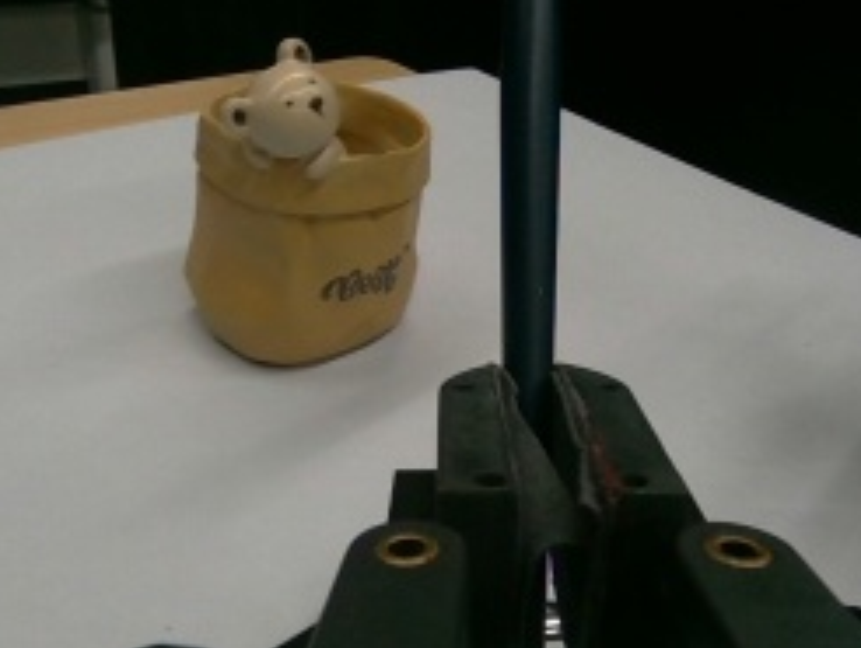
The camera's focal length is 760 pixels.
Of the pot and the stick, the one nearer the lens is the stick.
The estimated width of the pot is 7.3 cm.
